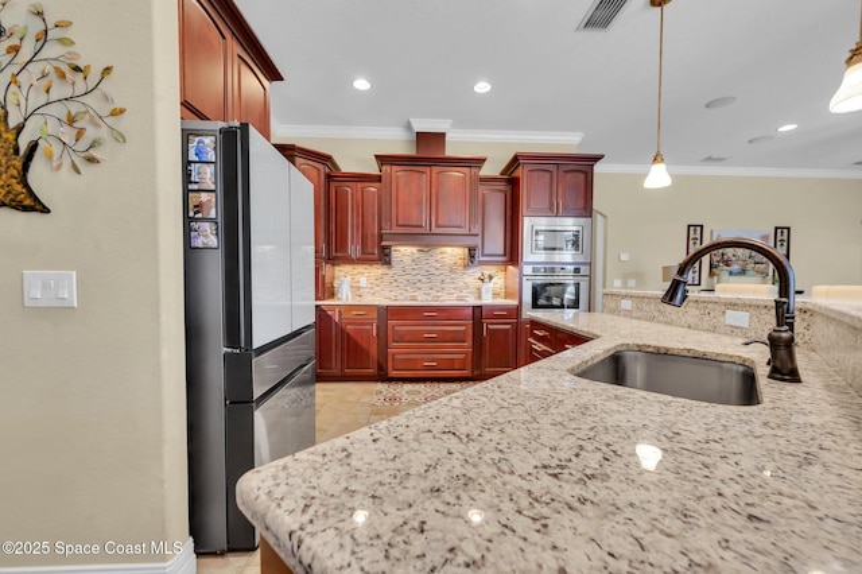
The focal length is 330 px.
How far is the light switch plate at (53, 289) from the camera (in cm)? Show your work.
Endpoints: (22, 290), (77, 290)
Actual span: about 17.9 cm
Span in pixels = 77 - 22 = 55 px
Distance = focal length * actual span / span in pixels = 330 * 17.9 / 55 = 107.4 cm
